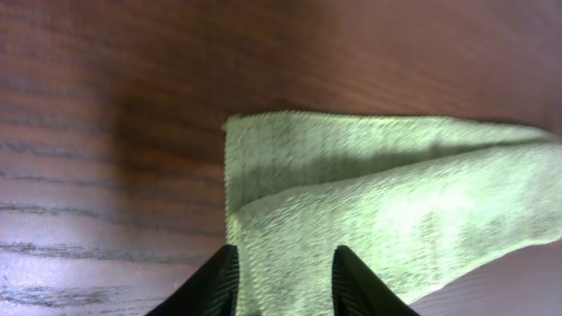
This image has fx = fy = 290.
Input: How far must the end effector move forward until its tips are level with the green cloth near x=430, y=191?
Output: Close to 0.081 m.
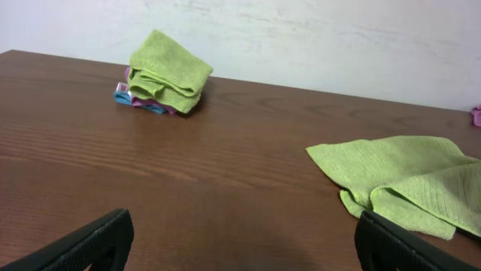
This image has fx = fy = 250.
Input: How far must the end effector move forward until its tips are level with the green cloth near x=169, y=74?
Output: Close to 0.340 m.
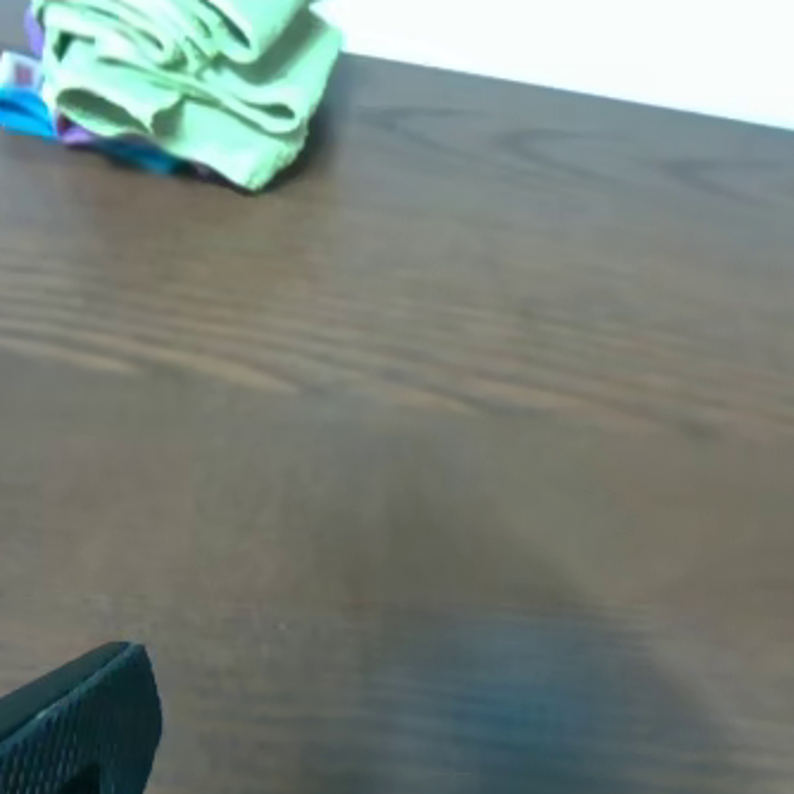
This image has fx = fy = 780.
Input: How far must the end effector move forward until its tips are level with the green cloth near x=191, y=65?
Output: Close to 0.322 m.
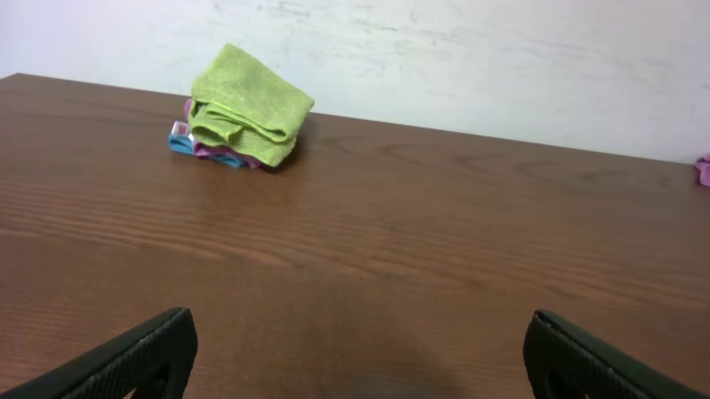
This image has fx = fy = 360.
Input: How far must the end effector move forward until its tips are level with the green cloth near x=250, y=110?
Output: Close to 0.338 m.
